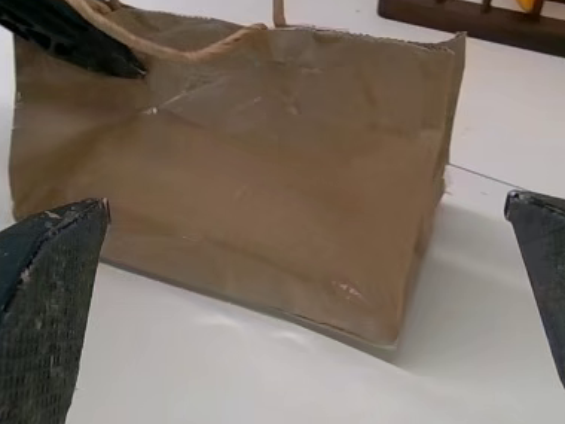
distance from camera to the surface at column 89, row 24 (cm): 24.1
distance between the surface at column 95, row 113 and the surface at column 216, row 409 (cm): 14.0
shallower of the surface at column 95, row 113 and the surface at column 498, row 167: surface at column 95, row 113
